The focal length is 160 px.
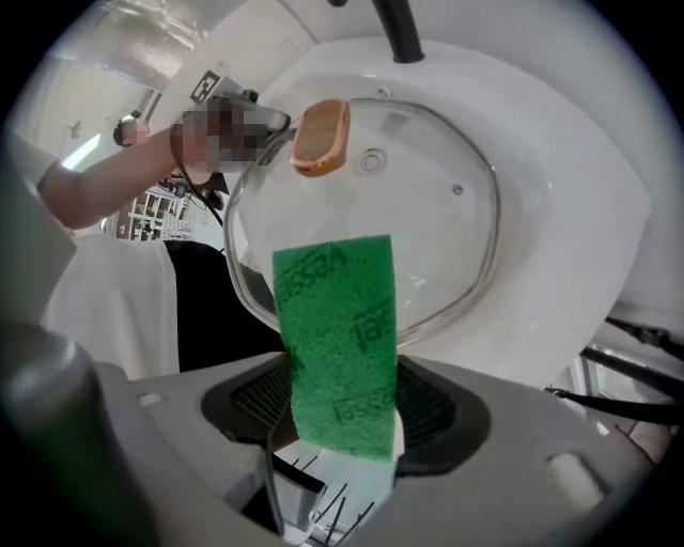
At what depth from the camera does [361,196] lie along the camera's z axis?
26.4 cm

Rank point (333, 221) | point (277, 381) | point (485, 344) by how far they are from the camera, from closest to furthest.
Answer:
point (277, 381)
point (485, 344)
point (333, 221)

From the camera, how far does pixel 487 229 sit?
0.174 meters

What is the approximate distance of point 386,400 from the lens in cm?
7.1

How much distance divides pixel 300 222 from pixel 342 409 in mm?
305

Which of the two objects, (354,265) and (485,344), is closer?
(354,265)

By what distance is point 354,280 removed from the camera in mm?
77

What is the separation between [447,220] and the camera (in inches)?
7.83

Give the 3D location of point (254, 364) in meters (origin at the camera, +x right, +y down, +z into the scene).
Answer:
(-0.041, 0.044, 0.064)

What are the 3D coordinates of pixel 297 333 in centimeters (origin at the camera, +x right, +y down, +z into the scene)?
(-2.3, 3.2, 7.9)

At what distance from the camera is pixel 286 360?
77mm

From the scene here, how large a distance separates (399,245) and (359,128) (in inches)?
9.92

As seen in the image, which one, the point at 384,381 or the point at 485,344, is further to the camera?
the point at 485,344

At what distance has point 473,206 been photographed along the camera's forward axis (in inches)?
7.04

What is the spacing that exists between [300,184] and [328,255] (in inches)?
11.75

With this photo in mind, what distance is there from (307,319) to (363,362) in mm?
36

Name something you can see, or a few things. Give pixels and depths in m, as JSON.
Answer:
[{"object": "green sponge", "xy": [336, 331], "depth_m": 0.077}]

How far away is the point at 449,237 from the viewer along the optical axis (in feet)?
0.653
